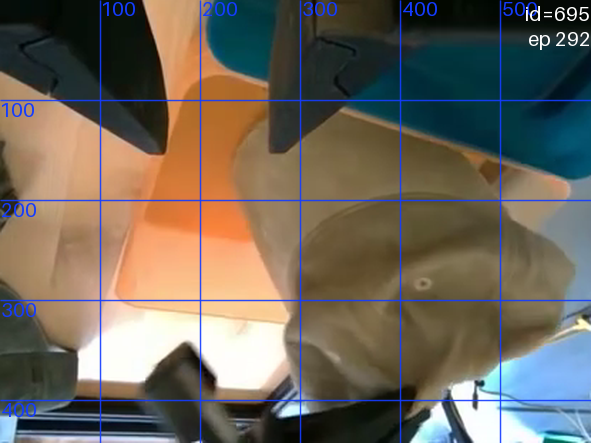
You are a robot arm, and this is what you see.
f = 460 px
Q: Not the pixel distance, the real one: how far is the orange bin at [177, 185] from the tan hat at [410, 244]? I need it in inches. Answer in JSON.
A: {"answer_in": 6.9}
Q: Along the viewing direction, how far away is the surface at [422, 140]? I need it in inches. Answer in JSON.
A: {"answer_in": 10.3}
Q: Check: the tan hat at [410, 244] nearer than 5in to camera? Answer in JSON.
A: {"answer": false}
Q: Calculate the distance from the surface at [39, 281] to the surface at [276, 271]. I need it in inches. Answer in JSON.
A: {"answer_in": 9.0}
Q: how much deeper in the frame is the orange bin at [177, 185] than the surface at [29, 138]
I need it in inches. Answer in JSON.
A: {"answer_in": 2.0}
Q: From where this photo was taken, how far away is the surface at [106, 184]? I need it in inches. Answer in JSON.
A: {"answer_in": 12.4}
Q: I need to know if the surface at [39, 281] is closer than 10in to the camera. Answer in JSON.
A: {"answer": false}
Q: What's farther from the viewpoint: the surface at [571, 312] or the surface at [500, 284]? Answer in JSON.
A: {"answer": "surface at [571, 312]"}
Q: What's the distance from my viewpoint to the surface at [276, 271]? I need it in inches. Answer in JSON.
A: {"answer_in": 10.9}
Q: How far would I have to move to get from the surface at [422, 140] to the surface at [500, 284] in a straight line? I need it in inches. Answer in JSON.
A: {"answer_in": 3.4}
